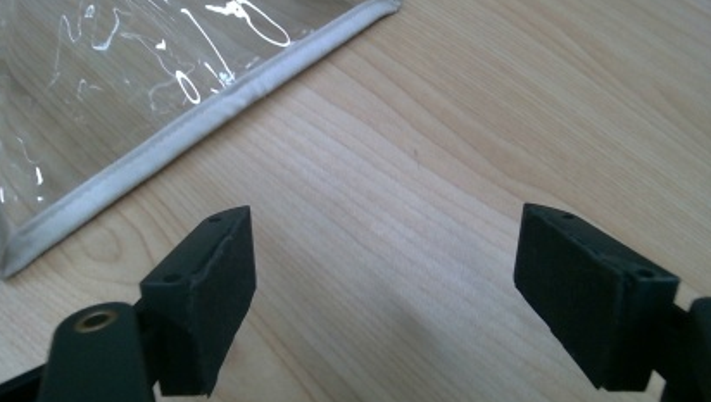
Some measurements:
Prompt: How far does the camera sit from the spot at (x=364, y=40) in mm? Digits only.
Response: 187

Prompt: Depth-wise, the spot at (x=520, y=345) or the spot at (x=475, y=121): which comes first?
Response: spot at (x=520, y=345)

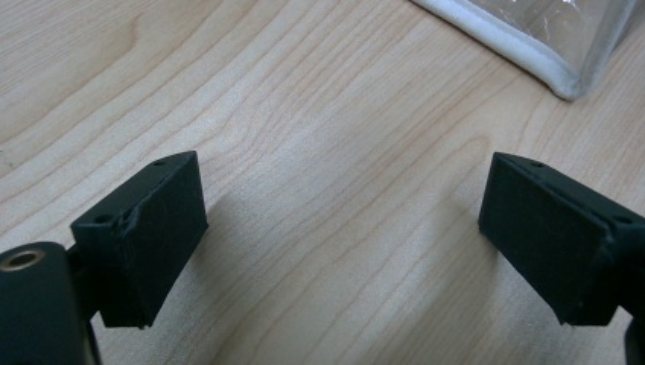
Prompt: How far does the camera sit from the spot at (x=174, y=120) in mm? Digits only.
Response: 119

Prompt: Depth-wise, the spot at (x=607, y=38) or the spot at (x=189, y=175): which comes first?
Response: spot at (x=189, y=175)

